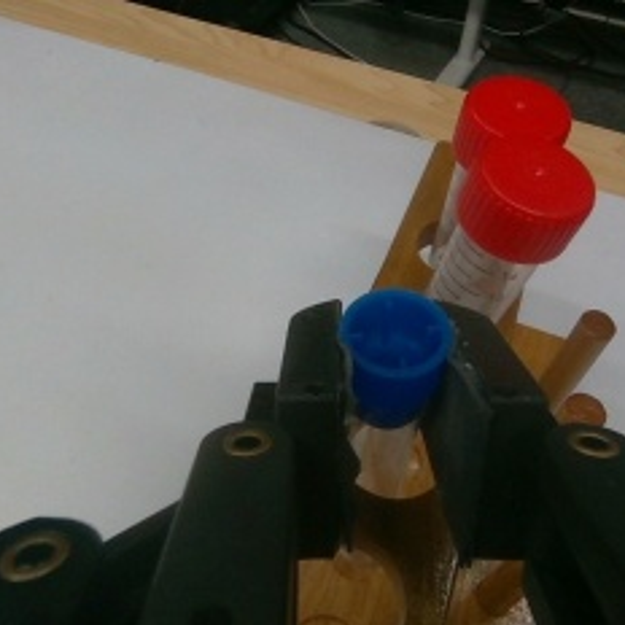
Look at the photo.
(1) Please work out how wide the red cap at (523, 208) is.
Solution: 1.9 cm
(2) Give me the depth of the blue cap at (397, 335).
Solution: 7.6 cm
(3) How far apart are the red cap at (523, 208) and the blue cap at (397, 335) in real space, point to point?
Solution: 3.2 cm
